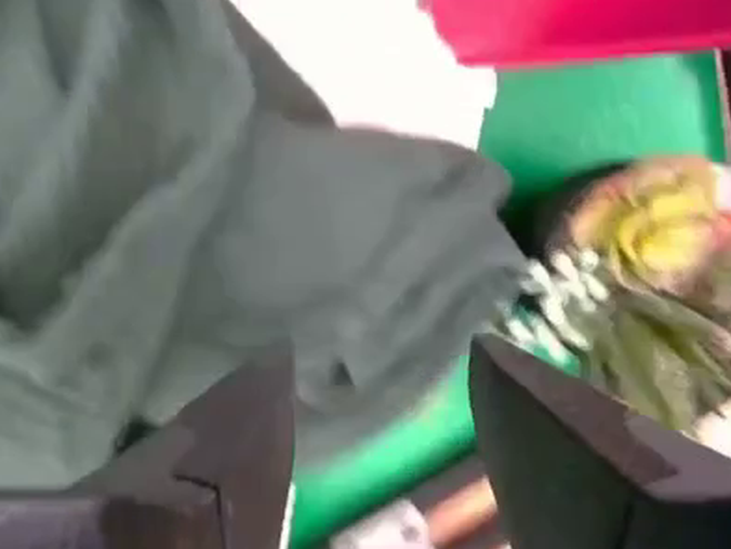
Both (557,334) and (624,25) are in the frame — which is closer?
(624,25)

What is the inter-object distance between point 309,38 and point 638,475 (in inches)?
9.29

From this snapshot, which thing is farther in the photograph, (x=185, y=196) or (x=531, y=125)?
(x=531, y=125)

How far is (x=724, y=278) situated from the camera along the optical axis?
11.22 inches

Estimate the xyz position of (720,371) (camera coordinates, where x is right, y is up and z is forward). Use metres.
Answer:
(0.151, -0.041, 0.267)

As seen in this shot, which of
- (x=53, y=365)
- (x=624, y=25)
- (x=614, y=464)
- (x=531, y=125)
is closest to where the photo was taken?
(x=614, y=464)

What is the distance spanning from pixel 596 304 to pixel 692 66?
0.17 metres

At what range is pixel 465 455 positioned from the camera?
35.2cm

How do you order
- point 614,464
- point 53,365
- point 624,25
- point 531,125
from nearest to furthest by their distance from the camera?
point 614,464
point 624,25
point 53,365
point 531,125

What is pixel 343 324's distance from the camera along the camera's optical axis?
11.12 inches

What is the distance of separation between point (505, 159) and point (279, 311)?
0.14 m

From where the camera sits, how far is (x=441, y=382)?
33.2 cm

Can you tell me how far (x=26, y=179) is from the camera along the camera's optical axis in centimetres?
22.3

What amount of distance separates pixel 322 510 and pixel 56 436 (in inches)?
5.68

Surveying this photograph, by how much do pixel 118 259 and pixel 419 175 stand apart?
136 mm

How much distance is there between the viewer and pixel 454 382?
336 mm

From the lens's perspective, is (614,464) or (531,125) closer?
(614,464)

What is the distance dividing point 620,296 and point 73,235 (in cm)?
23.7

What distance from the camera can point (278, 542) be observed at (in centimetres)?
9.0

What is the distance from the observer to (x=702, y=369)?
0.868 ft

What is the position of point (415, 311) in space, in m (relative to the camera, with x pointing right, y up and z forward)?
(0.023, -0.017, 0.285)

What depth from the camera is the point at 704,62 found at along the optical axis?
0.36 metres

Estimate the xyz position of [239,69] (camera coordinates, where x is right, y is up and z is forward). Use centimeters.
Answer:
(-5.4, 8.7, 25.2)
